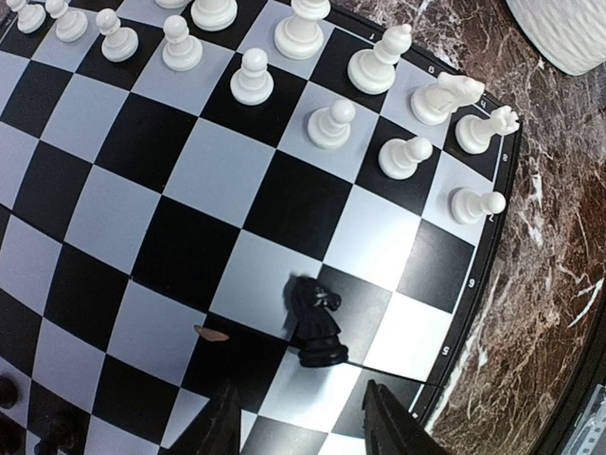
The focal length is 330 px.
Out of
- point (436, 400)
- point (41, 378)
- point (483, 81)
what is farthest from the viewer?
point (483, 81)

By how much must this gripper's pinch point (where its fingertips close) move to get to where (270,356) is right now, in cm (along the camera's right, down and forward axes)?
(-1.2, -0.7, 2.1)

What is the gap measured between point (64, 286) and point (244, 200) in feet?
0.258

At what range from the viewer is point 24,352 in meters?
0.097

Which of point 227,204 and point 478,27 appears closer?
point 227,204

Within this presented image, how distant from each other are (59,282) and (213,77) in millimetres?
100

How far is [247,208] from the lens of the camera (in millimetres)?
114

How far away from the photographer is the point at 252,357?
11.2cm

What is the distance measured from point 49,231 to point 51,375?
2.37 inches

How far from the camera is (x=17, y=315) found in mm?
98

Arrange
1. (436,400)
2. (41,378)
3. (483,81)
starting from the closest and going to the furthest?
(41,378), (436,400), (483,81)

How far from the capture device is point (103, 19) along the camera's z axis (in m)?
0.085

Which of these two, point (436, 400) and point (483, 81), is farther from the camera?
point (483, 81)

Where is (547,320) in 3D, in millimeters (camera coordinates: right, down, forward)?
(157, 57, 154)

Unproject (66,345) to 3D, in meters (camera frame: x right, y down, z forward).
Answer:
(-0.090, 0.046, 0.101)

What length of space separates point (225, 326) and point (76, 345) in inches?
2.46

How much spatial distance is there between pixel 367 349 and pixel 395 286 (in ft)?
0.088

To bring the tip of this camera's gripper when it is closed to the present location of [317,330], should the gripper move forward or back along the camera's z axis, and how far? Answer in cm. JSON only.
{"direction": "forward", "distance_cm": 1.7}

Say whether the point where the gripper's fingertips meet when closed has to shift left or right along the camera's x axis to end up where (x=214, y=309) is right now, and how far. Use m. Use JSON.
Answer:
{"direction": "left", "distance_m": 0.031}

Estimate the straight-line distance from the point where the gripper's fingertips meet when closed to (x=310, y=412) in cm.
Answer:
2.9

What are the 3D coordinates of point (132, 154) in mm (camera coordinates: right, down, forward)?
(-60, -28, 108)

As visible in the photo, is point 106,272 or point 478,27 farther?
point 478,27

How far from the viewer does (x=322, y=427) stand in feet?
0.379

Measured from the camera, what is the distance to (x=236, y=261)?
113 millimetres

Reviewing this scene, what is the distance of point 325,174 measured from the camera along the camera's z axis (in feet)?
0.388

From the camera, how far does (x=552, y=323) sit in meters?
0.155

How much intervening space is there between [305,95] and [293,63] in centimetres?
1.5
